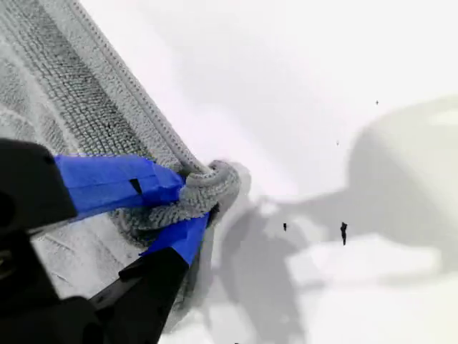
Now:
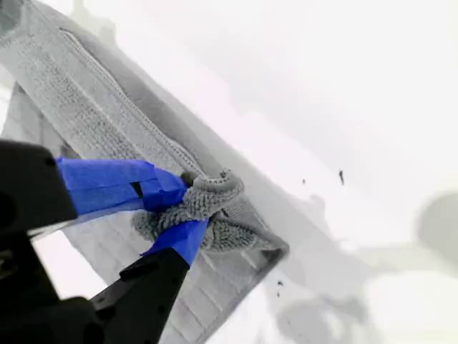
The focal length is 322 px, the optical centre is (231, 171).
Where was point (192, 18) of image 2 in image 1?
out of view
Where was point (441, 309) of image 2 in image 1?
out of view
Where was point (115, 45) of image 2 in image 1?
out of view
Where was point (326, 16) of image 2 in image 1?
out of view
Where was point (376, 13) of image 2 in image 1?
out of view
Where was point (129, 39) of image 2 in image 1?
out of view
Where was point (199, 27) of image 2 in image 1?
out of view
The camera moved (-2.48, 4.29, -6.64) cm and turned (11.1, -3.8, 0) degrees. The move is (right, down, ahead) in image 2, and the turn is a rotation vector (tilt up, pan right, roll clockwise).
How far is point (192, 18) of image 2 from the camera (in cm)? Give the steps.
Match in image 1: out of view, so can't triangulate
Estimated depth: about 19.6 cm
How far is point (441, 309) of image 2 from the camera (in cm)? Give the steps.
Match in image 1: out of view, so can't triangulate
Estimated depth: about 17.0 cm
